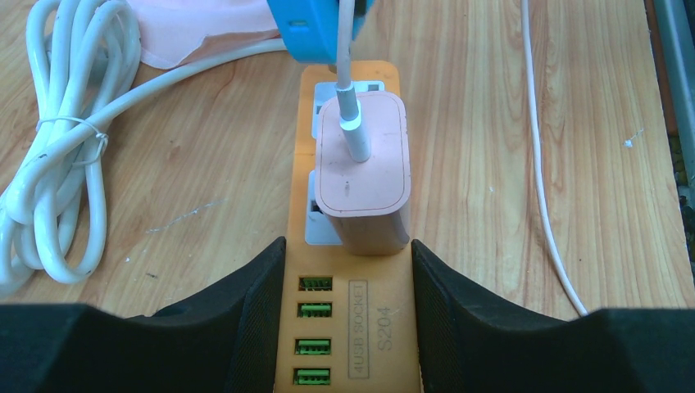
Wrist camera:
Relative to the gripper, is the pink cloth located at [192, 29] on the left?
Yes.
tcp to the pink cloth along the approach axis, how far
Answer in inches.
~6 inches.
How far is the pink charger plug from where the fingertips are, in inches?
~2 inches.
